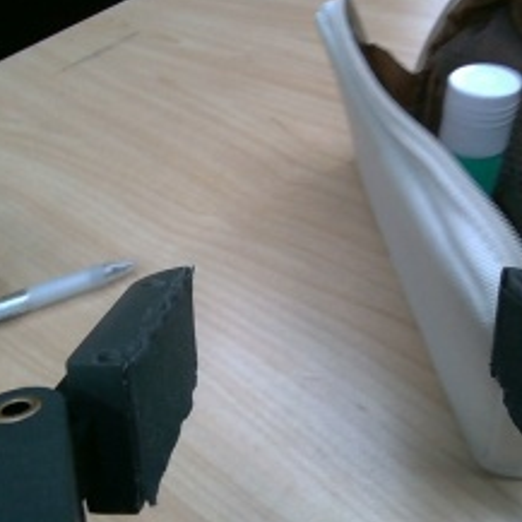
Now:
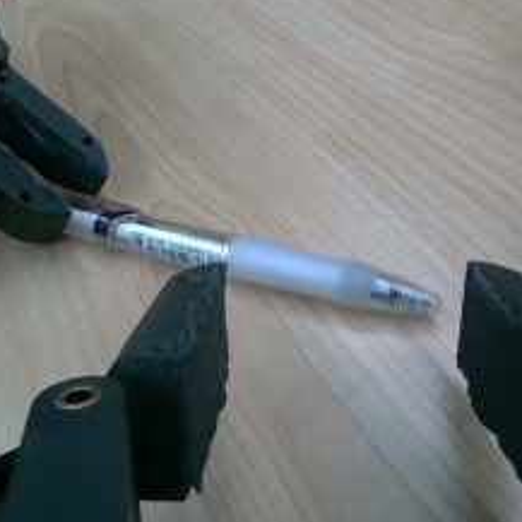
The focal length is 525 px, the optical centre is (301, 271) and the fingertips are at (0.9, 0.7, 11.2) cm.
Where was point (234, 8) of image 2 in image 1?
[47, 215]
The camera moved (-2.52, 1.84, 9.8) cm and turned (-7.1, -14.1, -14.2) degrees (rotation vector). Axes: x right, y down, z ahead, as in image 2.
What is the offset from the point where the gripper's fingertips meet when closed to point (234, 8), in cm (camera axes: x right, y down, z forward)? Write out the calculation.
In image 1: (47, 215)
Lens distortion: small
Corrected for the turn = (47, 215) rotated by (7.1, 14.1, 14.2) degrees = (214, 113)
Disparity in y = 113 - 8 = 105 px
Pixels from centre = 113 - 271 = -158 px
Depth = (focal length * move down - pixels from centre * move ahead) / disparity = (525 * 1.84 - (-158) * 9.8) / 105 = (966 - (-1548.4)) / 105 = 2514.4 / 105 = 23.9 cm
Right of the camera = (x - centre x) * depth / focal length = (234 - 301) * 23.9 / 525 = -3.1 cm
Down from the camera = (y - centre y) * depth / focal length = (8 - 271) * 23.9 / 525 = -12.0 cm
From the fingertips = (right, down, depth) - fingertips = (-3.1, -12.0, 23.9) - (0.9, 0.7, 11.2) = (-4.0, -12.7, 12.7) cm
Would the fingertips close on that exact spot? no
